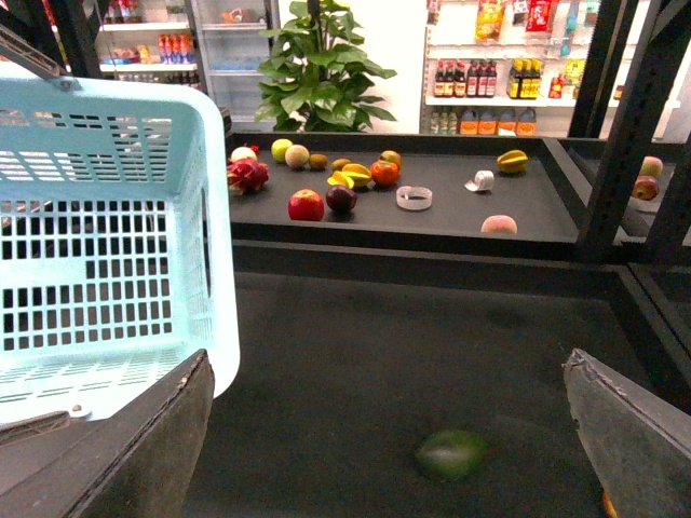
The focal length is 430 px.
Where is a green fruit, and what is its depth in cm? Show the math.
Pixel: (454, 454)
Edges: (417, 449), (482, 460)
Size in the image = √((482 − 417)² + (460 − 449)²) = 66 px
Real size ≈ 7.9 cm
Distance from the camera = focal length × real size / size in the image = 430 × 7.9 / 66 = 51.5 cm
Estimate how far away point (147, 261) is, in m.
0.544
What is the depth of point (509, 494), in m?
0.509
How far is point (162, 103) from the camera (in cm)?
37.5
